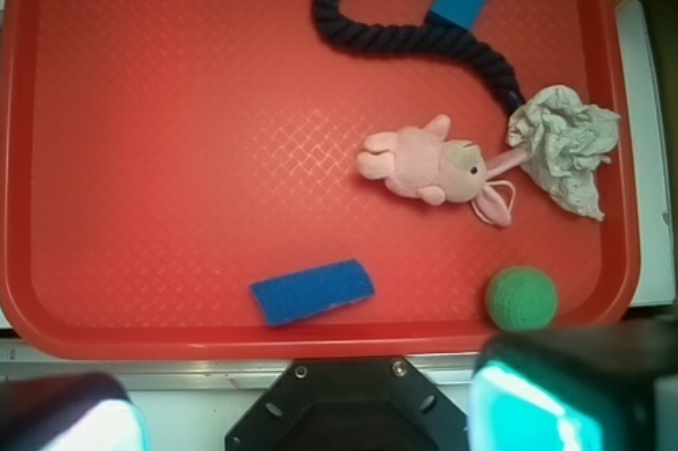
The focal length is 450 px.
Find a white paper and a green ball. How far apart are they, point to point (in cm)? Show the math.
White paper: pixel (567, 143), depth ≈ 26.5 cm
Green ball: pixel (522, 296), depth ≈ 25.1 cm
Offset in the image plane ≈ 9.7 cm
Depth offset = 26.5 - 25.1 = 1.4 cm
Total distance = sqrt(offset in the image plane^2 + depth offset^2) = sqrt(9.7^2 + 1.4^2) = 9.8 cm
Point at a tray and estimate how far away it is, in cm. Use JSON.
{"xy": [173, 154], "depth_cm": 28.5}
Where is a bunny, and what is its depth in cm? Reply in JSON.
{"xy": [424, 165], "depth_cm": 26.2}
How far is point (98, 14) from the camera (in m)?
0.291
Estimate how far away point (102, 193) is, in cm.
28.3
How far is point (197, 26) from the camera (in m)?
0.291
